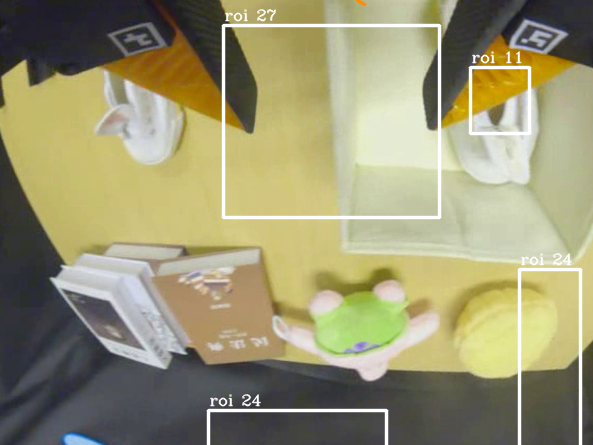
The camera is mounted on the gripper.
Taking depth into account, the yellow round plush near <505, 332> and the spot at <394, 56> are 430 mm apart.
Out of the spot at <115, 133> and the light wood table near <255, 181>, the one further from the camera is the light wood table near <255, 181>.
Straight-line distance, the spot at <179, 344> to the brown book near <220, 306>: 220 mm.
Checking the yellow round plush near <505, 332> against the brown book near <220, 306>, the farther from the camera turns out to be the brown book.
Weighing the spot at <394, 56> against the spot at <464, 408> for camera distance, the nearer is the spot at <394, 56>.
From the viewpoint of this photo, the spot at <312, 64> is 340 mm away.
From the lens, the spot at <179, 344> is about 653 mm away.
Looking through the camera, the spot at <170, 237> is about 537 mm away.
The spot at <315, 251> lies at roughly 493 mm from the camera.
